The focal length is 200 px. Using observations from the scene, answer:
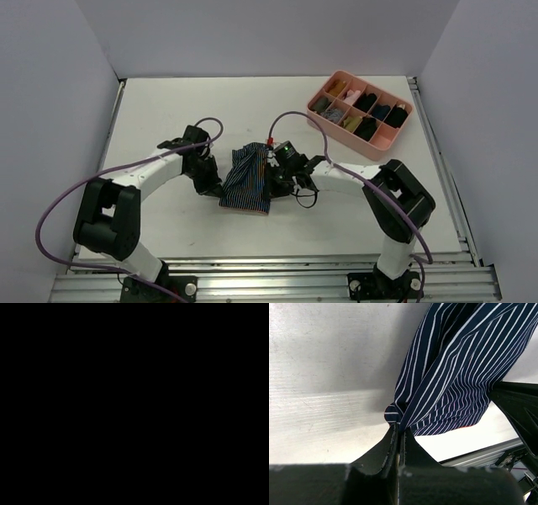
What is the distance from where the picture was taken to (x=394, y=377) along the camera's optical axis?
169 millimetres

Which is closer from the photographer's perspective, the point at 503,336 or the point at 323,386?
the point at 323,386

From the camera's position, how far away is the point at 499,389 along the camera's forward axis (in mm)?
204

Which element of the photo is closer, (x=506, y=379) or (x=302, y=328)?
(x=302, y=328)

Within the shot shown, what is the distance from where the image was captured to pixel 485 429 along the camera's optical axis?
1.053 ft

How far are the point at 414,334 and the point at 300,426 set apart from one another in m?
0.12

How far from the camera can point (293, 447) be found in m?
0.18

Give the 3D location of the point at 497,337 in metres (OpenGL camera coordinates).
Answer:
(0.083, 0.058, -0.168)

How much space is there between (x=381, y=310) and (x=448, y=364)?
64 mm

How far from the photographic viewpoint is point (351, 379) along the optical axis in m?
0.15

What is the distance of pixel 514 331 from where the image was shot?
0.17 meters

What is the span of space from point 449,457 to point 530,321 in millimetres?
245

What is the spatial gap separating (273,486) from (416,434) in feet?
0.60

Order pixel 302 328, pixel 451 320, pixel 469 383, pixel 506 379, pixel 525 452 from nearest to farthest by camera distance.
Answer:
pixel 302 328 → pixel 451 320 → pixel 469 383 → pixel 506 379 → pixel 525 452

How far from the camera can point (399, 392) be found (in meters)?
0.16

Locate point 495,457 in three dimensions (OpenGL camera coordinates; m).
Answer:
(0.221, -0.129, -0.459)

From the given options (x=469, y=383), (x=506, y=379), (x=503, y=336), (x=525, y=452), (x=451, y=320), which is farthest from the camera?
(x=525, y=452)

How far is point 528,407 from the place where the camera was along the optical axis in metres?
0.18

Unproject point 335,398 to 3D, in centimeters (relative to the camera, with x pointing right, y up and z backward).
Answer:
(-5.5, 0.5, -16.0)

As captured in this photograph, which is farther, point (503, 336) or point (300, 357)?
point (503, 336)

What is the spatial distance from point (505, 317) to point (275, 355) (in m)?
0.17

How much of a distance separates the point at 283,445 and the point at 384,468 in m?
0.14

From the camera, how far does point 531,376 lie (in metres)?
0.26
